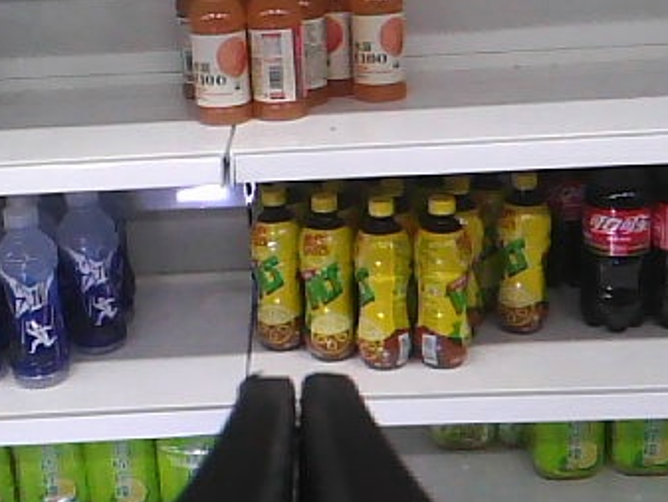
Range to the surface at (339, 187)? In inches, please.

45.0 inches

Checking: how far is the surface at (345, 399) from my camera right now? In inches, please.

4.3 inches

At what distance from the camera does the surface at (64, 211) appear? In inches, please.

46.8 inches

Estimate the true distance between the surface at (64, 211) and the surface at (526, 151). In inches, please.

22.0 inches

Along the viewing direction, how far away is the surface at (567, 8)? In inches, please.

50.5 inches

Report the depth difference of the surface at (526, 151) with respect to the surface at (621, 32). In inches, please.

-11.7 inches

